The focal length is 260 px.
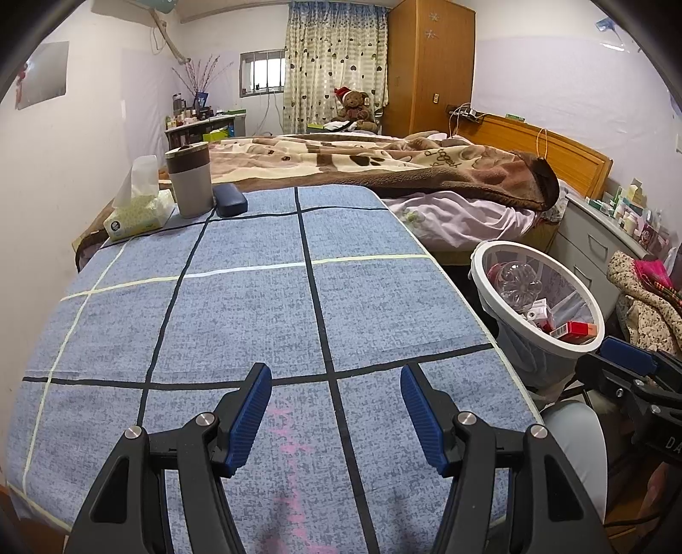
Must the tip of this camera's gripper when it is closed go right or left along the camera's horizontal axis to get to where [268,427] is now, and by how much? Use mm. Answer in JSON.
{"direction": "left", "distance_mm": 49}

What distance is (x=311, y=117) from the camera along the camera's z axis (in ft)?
7.20

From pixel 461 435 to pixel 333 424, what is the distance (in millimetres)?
117

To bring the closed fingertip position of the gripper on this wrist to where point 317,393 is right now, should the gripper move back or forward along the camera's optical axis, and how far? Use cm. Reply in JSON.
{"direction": "forward", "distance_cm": 5.5}

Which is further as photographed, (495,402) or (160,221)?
(160,221)

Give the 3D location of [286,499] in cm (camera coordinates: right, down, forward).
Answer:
(-3.2, 12.3, 12.4)

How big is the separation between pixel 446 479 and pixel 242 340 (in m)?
0.20

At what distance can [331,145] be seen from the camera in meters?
1.26

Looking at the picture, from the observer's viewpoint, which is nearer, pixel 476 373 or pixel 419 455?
pixel 419 455

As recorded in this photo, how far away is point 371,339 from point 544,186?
97.6 centimetres

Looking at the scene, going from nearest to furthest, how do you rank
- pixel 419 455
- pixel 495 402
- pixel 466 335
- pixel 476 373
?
pixel 419 455 → pixel 495 402 → pixel 476 373 → pixel 466 335

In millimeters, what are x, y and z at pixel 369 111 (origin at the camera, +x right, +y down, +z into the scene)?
(313, -1866, 2108)

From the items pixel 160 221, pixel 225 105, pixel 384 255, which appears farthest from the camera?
pixel 225 105

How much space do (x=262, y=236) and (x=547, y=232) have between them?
99.6 cm

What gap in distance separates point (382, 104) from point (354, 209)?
8.167 feet

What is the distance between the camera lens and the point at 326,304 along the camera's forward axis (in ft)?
0.85

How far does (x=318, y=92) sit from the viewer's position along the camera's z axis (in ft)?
6.60

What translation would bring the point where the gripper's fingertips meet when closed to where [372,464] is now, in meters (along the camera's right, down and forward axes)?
(0.022, 0.073, 0.015)

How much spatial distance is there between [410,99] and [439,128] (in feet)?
1.10

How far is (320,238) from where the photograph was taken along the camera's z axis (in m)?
0.35

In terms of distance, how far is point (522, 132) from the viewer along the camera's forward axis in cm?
106.8

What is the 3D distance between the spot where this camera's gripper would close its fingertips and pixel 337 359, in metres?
0.08

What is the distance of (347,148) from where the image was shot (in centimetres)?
106.8

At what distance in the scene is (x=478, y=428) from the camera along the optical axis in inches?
2.67

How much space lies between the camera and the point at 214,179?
0.75 metres

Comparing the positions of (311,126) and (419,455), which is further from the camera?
(311,126)

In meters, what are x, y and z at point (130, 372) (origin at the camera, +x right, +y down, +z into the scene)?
(-0.193, 0.068, 0.180)
